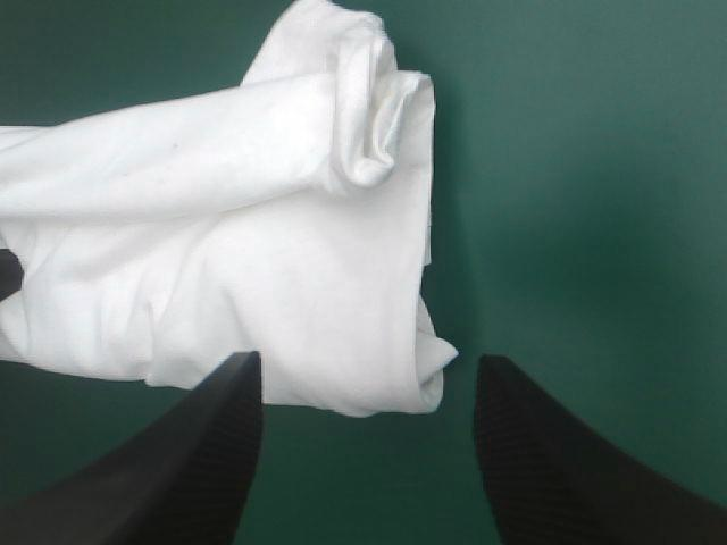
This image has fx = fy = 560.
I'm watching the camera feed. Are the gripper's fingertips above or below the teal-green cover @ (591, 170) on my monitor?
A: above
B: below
B
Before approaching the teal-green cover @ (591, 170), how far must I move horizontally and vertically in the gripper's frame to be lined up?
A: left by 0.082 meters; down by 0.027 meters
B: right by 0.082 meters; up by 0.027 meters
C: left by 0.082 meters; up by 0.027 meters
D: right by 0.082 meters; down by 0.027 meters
B
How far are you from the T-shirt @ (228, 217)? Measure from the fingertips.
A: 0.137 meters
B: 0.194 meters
A
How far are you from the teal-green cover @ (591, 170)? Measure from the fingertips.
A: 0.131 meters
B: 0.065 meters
A
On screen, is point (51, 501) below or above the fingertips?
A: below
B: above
A
